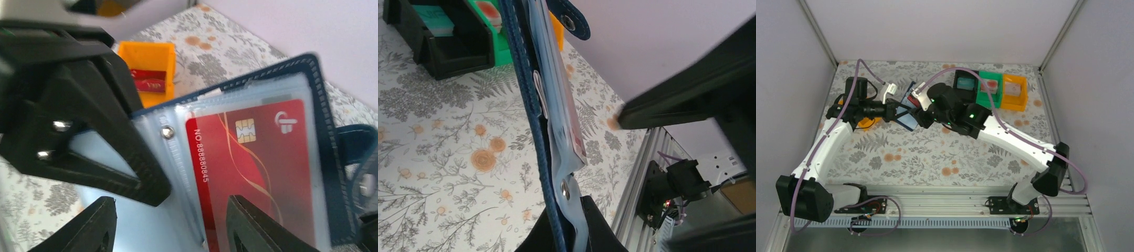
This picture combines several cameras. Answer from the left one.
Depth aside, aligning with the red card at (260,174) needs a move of 1.7 inches right and 0.1 inches up.
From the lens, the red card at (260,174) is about 4.4 inches away.
